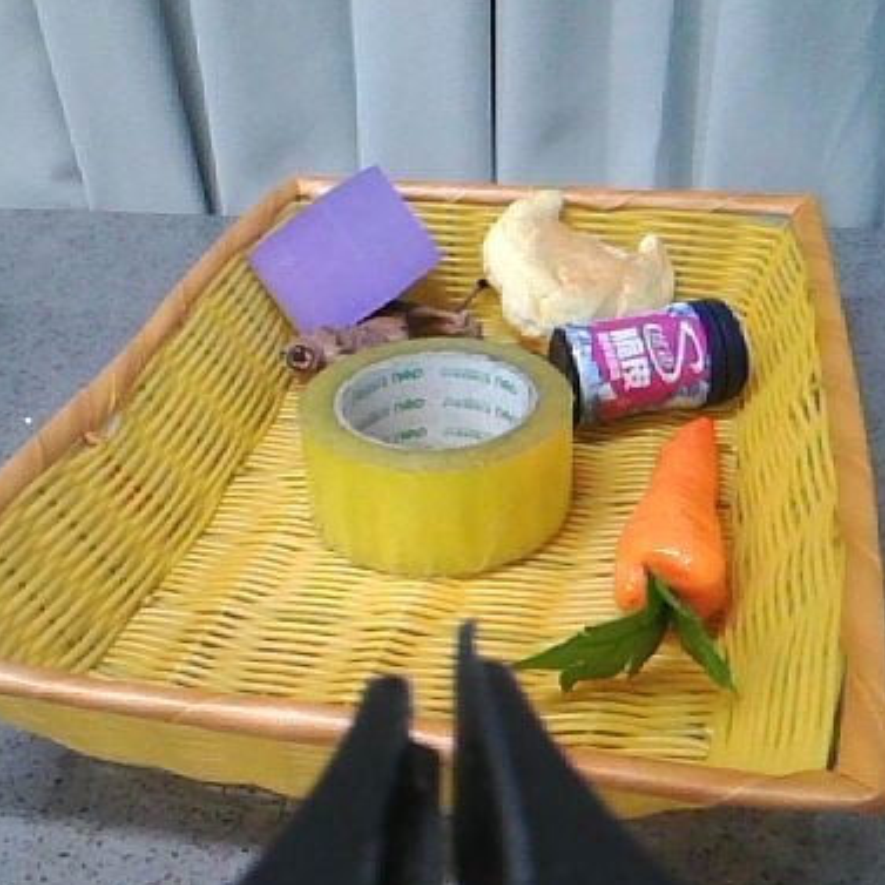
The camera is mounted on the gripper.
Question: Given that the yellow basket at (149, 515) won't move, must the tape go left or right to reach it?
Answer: left

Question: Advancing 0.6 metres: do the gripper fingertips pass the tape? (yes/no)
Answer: yes

